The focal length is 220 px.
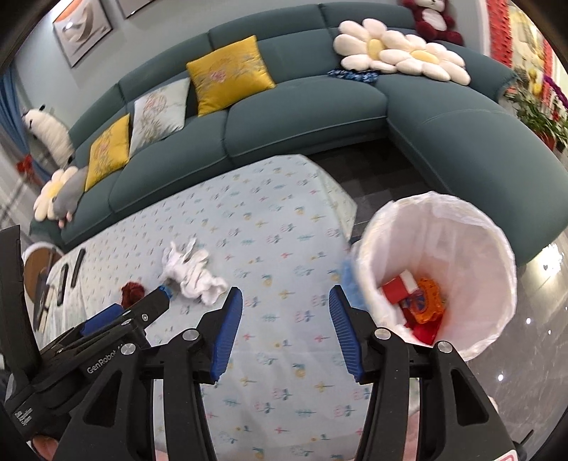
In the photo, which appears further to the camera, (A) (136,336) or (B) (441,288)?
(B) (441,288)

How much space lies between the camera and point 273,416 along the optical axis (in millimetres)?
205

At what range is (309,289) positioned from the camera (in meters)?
0.294

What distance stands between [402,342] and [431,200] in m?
0.307

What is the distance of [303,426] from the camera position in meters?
0.190

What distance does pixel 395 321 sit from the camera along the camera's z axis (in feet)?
0.695

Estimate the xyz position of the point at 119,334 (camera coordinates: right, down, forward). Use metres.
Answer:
(-0.088, 0.051, 0.084)

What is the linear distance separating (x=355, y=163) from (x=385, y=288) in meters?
0.819

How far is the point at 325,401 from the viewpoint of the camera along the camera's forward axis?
0.670 feet

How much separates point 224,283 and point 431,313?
39.2 centimetres

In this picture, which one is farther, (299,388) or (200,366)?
(299,388)

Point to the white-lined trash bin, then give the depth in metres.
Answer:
(447,270), 0.344 metres

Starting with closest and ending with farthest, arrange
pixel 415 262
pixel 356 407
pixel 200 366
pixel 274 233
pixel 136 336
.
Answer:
pixel 200 366, pixel 136 336, pixel 356 407, pixel 274 233, pixel 415 262

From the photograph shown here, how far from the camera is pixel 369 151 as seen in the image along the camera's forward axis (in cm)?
107.2

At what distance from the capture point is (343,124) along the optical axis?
0.759m

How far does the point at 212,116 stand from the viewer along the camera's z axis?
940mm

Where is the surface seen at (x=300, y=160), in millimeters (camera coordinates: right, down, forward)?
(32, -172, 463)

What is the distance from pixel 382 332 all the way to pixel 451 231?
335mm
